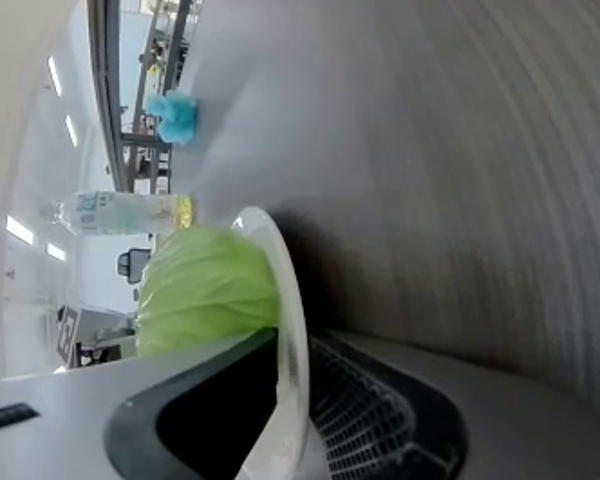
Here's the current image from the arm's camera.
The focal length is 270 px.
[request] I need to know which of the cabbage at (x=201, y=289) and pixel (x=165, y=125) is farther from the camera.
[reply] Probably pixel (x=165, y=125).
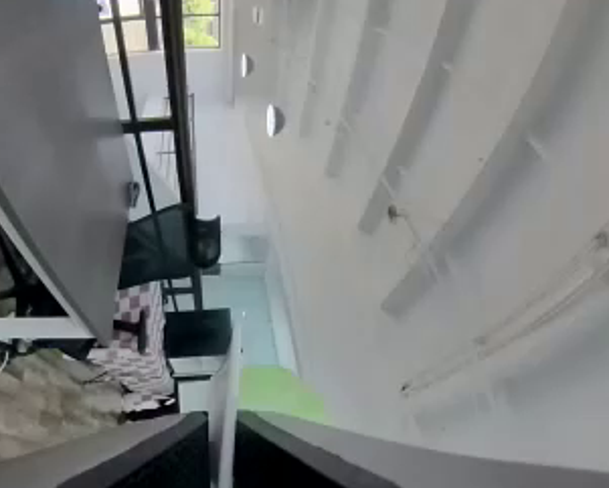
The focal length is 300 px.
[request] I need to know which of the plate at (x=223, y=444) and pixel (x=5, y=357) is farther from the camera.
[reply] Probably pixel (x=5, y=357).
